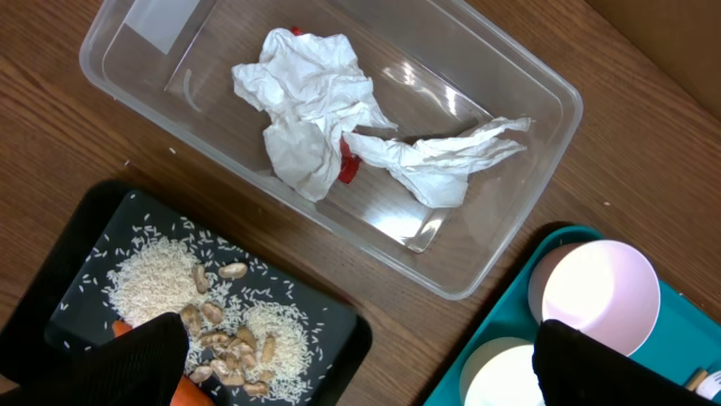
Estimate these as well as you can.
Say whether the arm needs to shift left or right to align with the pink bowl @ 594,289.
I'd say right.
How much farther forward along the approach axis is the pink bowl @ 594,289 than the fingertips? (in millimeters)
About 233 millimeters, forward only.
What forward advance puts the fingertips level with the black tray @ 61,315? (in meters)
Something like 0.179 meters.
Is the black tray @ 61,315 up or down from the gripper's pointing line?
Go down.
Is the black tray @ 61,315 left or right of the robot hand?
Left for the black tray @ 61,315.
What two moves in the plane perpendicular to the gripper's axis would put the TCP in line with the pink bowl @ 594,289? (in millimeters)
Move the gripper 243 millimeters to the right and 176 millimeters down.
